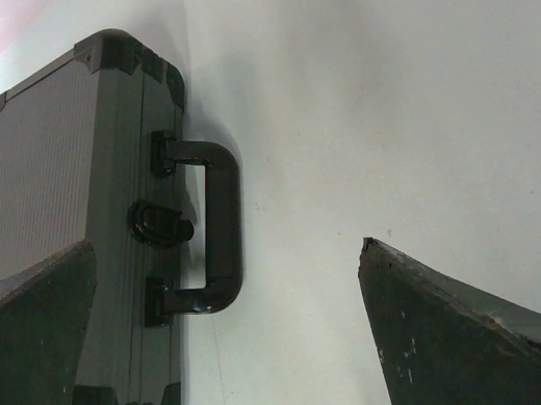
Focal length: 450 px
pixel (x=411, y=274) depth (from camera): 11.3cm.
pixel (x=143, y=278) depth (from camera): 32.3cm.
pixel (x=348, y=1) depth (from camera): 35.3cm.
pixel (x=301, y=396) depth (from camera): 29.5cm.
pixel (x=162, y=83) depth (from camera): 39.4cm.
